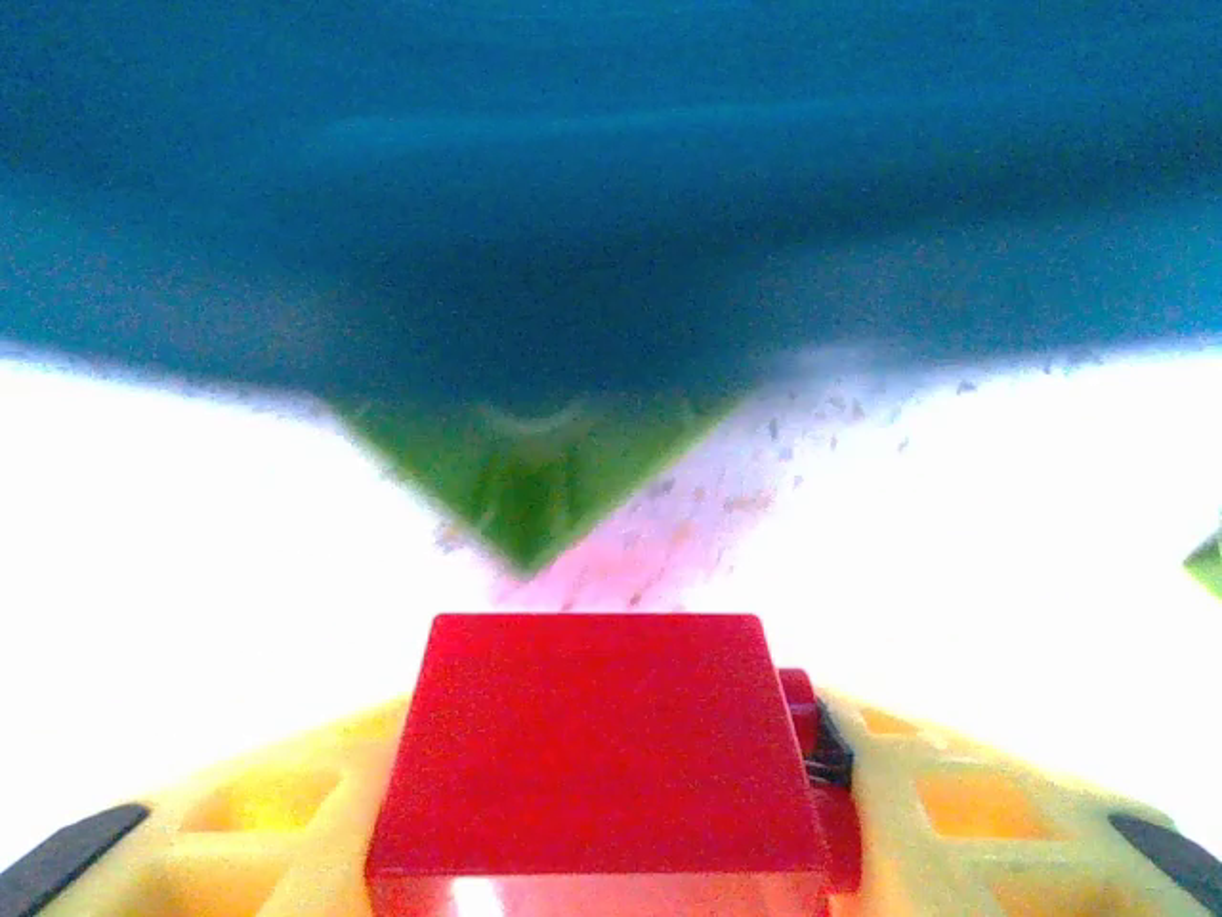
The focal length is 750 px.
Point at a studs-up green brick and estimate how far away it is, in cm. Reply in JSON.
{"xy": [527, 486], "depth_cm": 7.5}
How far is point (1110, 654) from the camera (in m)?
0.12
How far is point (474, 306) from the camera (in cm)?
8.7
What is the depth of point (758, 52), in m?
0.08
